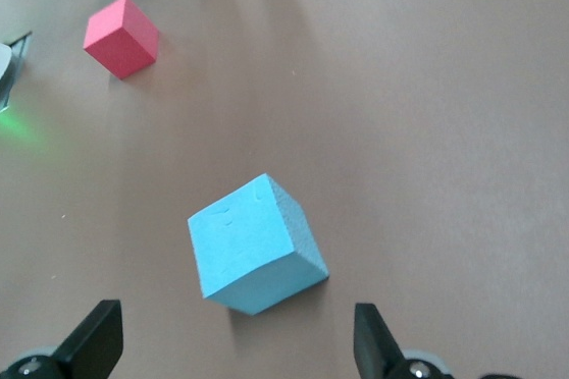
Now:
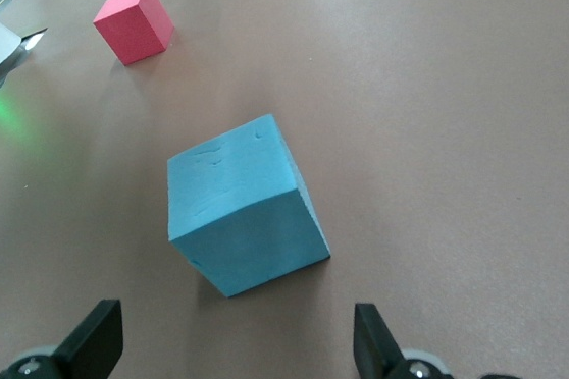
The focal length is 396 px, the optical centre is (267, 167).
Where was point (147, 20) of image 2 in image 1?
[134, 39]
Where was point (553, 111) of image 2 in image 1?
[505, 131]
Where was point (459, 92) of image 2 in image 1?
[427, 110]
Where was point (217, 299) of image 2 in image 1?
[246, 316]
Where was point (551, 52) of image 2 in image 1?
[506, 64]
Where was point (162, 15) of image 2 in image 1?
[146, 25]
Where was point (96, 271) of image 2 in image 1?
[144, 295]
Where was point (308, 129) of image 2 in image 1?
[300, 153]
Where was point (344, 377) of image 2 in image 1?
[347, 374]
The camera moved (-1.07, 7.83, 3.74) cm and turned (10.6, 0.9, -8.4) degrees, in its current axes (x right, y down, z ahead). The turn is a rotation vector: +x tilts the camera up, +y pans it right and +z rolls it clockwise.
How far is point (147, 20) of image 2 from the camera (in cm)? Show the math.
Same point in image 1: (134, 39)
Lens distortion: small
With the camera's turn undone = (134, 39) rotated by (-10.6, -0.9, 8.4) degrees = (147, 98)
Parallax in y = 98 - 20 = 78 px
Pixels from centre = 98 - 167 = -69 px
Depth = (focal length * move down - pixels from centre * move ahead) / parallax = (396 * 7.83 - (-69) * 3.74) / 78 = (3100.68 - (-258.06)) / 78 = 3358.74 / 78 = 43.1 cm
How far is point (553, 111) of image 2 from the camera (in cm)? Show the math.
Same point in image 1: (505, 131)
Lens distortion: small
With the camera's turn undone = (505, 131) rotated by (-10.6, -0.9, 8.4) degrees = (496, 239)
Parallax in y = 239 - 111 = 128 px
Pixels from centre = 239 - 167 = 72 px
Depth = (focal length * move down - pixels from centre * move ahead) / parallax = (396 * 7.83 - 72 * 3.74) / 128 = (3100.68 - 269.28) / 128 = 2831.4 / 128 = 22.1 cm
